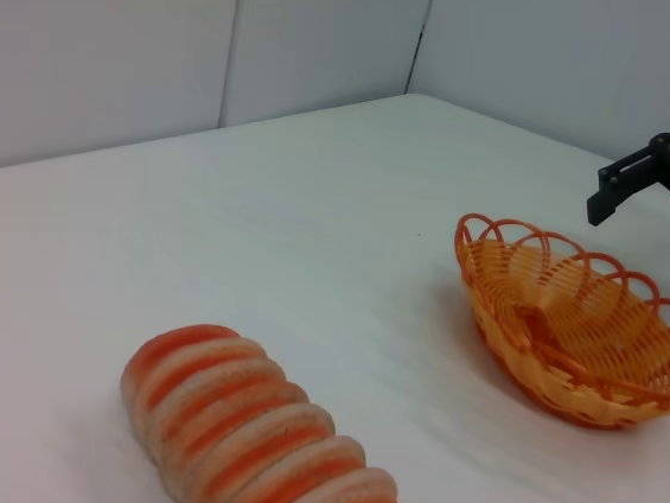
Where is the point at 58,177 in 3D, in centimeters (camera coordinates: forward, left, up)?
(47.1, 18.0, 4.8)

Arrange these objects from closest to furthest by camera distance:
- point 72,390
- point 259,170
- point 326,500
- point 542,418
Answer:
point 326,500 < point 72,390 < point 542,418 < point 259,170

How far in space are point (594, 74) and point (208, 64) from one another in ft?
1.48

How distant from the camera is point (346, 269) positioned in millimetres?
446

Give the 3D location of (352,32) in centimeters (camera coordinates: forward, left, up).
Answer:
(74.9, -1.8, 22.6)

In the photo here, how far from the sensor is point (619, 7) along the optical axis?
2.543 feet

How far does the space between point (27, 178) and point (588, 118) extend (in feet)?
2.01

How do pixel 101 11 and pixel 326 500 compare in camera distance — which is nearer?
pixel 326 500

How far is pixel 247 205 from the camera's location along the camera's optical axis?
497 millimetres

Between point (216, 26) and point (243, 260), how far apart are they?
0.23m

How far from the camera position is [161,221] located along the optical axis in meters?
0.45

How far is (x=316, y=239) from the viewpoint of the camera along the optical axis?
47.6 centimetres

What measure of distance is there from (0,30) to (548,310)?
1.181ft

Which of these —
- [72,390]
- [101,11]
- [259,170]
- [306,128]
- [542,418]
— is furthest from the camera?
[306,128]

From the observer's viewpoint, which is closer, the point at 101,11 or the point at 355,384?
the point at 355,384

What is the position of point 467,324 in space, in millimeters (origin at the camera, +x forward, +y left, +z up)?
(420, -77, -42)

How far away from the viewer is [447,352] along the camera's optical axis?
38.8 centimetres

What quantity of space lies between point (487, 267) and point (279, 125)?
0.32 metres

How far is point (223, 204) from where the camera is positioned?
0.49 m

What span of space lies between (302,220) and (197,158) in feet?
0.37

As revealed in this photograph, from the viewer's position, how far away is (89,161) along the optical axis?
1.649 ft

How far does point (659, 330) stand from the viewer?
39.2 cm

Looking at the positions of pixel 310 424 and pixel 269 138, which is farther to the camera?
pixel 269 138
